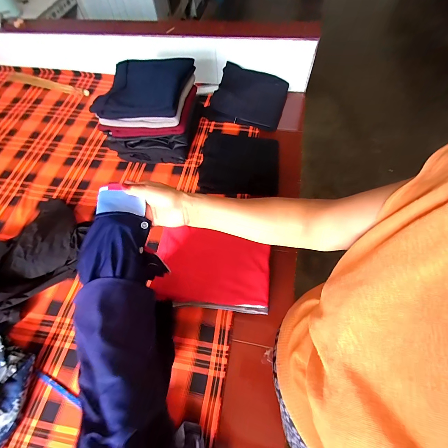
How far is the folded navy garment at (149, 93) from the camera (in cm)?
91.0
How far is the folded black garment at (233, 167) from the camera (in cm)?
103.7
